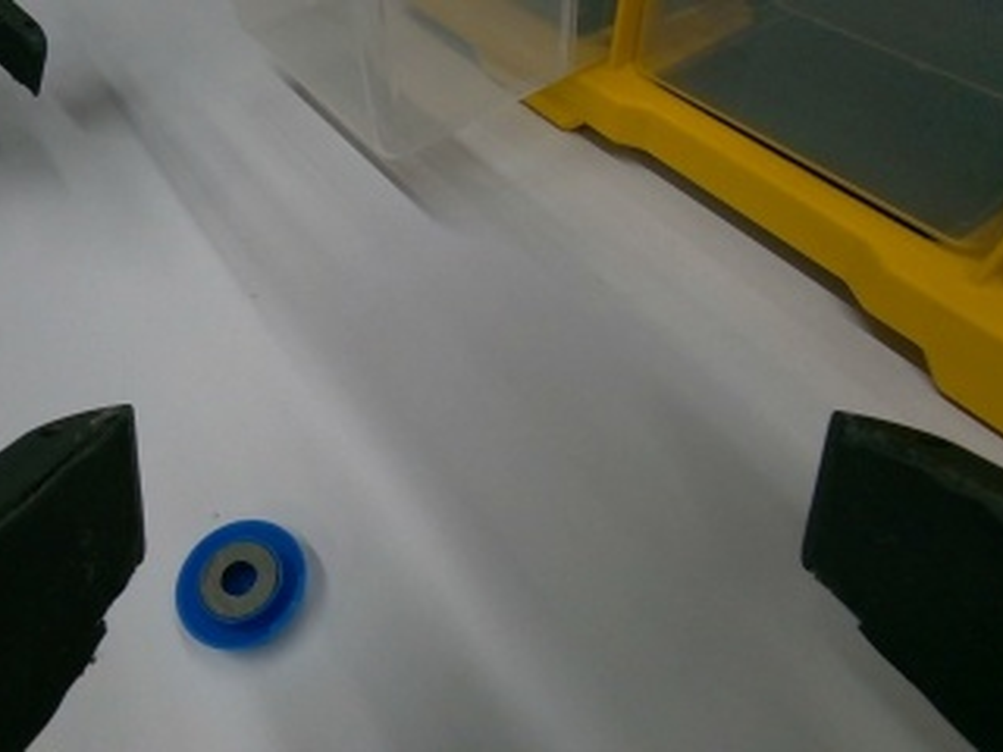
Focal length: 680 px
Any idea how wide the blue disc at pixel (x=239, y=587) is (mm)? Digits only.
29

